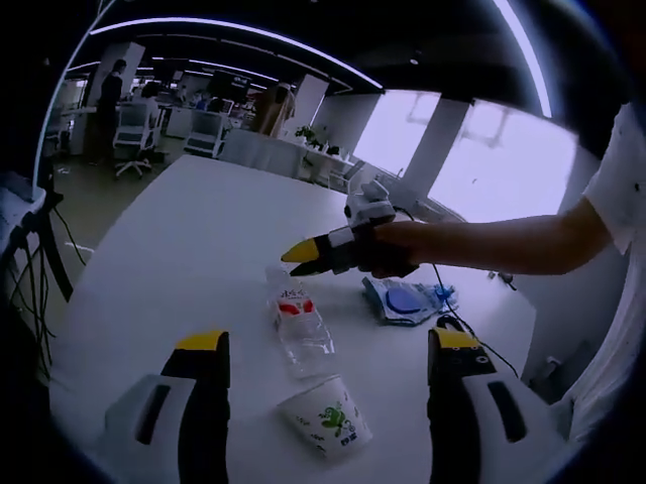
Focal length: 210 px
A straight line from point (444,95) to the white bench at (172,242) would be 3963 mm long.
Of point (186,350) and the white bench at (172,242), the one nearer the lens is point (186,350).
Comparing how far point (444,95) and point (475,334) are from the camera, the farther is point (444,95).
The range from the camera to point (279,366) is 223 mm.
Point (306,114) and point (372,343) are 6094 mm apart.
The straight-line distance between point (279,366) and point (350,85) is 6130 mm.
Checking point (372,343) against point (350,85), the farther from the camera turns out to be point (350,85).
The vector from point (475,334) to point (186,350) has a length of 653 mm.
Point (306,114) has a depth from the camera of 5144 mm.
